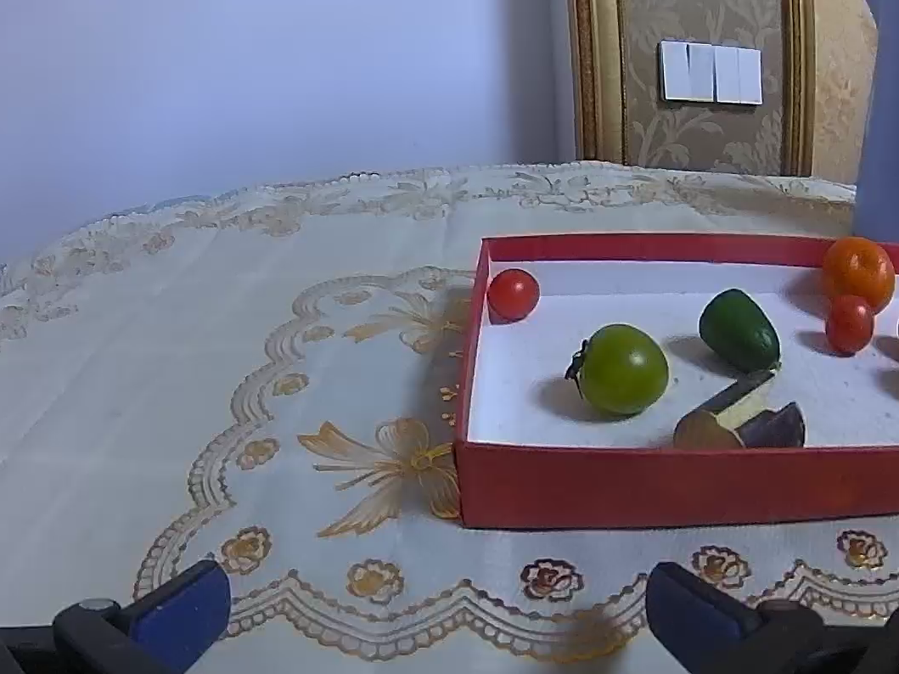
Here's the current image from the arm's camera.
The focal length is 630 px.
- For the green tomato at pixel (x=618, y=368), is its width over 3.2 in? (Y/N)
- N
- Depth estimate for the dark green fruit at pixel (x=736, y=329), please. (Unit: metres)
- 0.25 m
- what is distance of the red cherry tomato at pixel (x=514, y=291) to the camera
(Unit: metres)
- 0.31 m
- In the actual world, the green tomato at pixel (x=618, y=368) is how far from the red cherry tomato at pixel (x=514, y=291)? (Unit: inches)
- 4 in
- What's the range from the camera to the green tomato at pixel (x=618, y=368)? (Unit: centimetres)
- 23 cm
